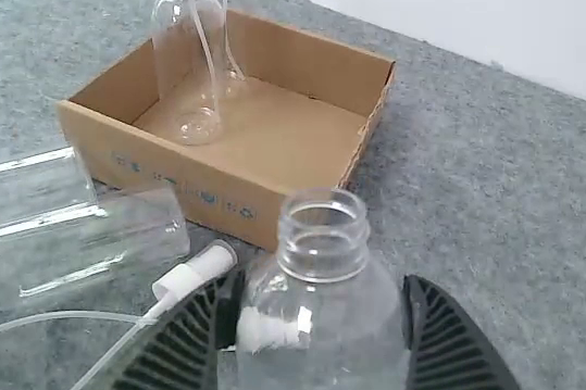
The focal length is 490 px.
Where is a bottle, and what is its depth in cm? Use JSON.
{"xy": [321, 352], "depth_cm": 10.8}
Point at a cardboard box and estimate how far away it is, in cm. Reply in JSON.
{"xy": [297, 135], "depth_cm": 35.6}
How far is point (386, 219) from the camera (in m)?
0.315
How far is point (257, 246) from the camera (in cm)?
28.4
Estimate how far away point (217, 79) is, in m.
0.326
